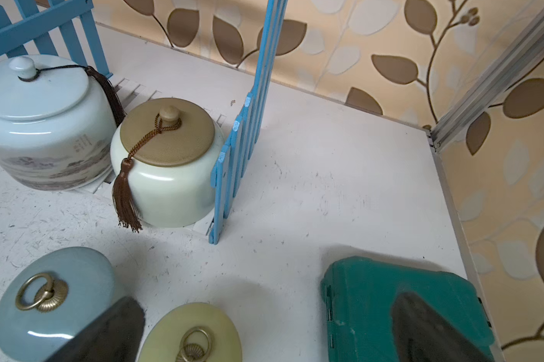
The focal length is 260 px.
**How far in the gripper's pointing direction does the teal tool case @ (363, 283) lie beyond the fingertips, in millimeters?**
148 millimeters

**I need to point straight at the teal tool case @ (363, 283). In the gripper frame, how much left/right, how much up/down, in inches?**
right by 4.5 inches, down by 6.3 inches

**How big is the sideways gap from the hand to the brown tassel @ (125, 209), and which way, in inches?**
left by 6.0 inches

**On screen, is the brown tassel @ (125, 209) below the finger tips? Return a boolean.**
false

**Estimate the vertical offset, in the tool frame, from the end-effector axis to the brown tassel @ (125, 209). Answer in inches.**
down by 3.0 inches

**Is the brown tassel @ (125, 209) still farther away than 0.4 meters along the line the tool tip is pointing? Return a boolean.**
false

